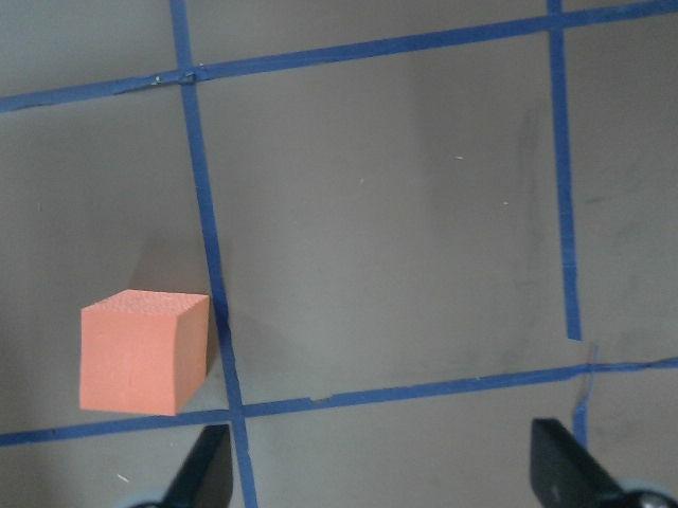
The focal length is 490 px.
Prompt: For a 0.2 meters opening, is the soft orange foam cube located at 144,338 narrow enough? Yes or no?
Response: yes

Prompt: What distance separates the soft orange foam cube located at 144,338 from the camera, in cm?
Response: 28.5 centimeters

